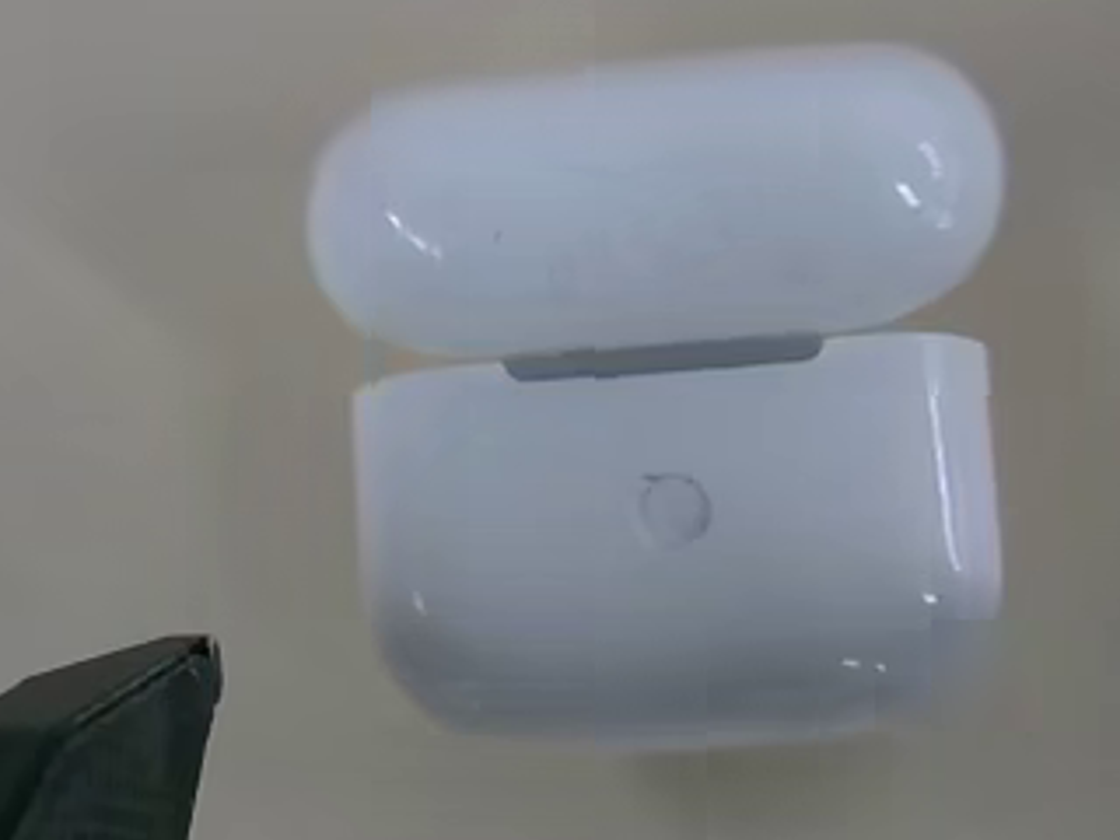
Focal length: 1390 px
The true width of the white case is 4.4 cm.
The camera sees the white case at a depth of 9.2 cm.
